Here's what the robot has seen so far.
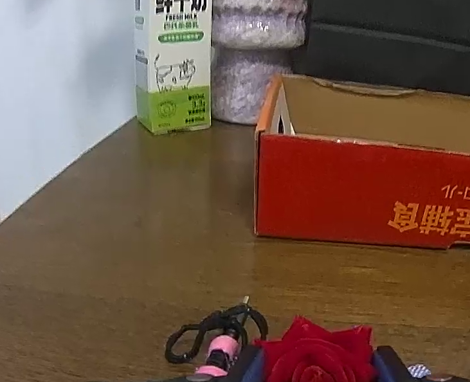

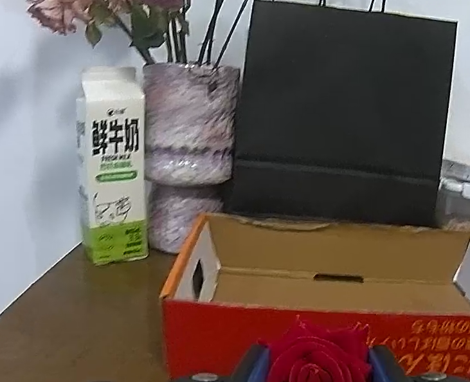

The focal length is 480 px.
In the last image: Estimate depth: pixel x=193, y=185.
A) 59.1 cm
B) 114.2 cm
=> A
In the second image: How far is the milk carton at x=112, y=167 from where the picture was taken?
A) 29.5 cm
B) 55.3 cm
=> B
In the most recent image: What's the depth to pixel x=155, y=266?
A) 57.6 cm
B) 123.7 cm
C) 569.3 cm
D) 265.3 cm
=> A
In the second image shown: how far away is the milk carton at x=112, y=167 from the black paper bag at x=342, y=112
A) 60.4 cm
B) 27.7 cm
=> B
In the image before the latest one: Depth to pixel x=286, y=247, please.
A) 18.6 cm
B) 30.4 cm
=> B
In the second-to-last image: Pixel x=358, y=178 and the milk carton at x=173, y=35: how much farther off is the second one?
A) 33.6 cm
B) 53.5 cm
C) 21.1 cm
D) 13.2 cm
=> C
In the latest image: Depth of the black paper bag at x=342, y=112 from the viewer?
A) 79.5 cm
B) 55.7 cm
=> B
